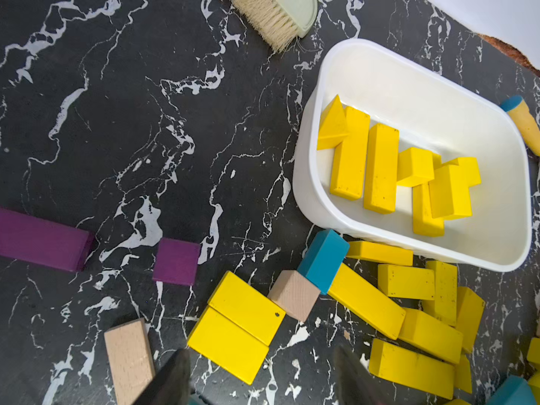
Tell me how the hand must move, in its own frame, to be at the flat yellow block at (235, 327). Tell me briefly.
Shift 2.3 cm left, 7.5 cm down and 8.1 cm forward.
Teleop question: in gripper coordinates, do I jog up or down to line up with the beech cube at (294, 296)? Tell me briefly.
Move the gripper down.
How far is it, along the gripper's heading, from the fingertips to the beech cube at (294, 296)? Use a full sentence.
The forward distance from the fingertips along the approach axis to the beech cube at (294, 296) is 9.4 cm.
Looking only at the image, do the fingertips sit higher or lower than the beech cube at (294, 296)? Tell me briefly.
In the image, the fingertips appear lower than the beech cube at (294, 296).
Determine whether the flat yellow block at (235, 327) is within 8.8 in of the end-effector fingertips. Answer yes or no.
yes
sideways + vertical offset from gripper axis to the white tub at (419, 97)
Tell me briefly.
Move 16.0 cm right and 7.6 cm up.
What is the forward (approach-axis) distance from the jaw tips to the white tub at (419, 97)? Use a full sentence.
The fingertips would draw even with the white tub at (419, 97) after a forward move of 22.3 cm.
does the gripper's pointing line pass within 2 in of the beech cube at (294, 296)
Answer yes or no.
no
